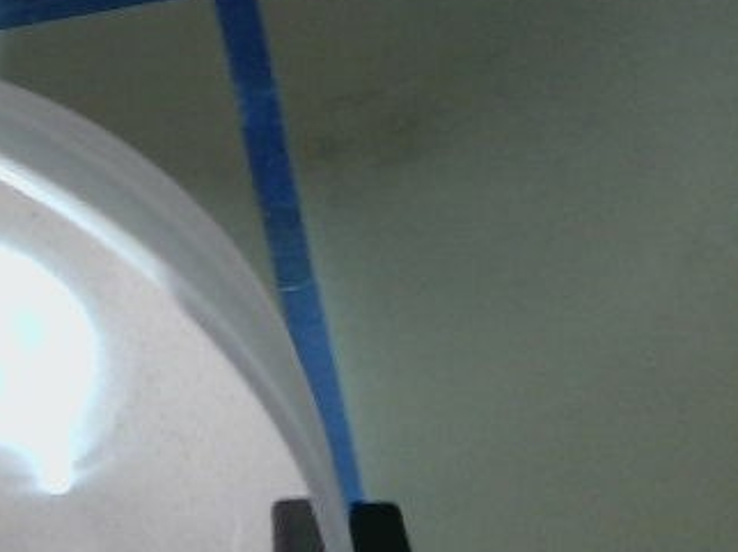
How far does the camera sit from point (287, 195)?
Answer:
26 centimetres
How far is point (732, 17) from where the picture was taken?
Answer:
23 centimetres
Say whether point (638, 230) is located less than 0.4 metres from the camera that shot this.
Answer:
yep
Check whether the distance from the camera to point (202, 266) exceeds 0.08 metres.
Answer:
yep
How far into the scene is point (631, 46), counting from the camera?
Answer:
24 centimetres
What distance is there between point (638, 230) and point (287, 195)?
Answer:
8 centimetres
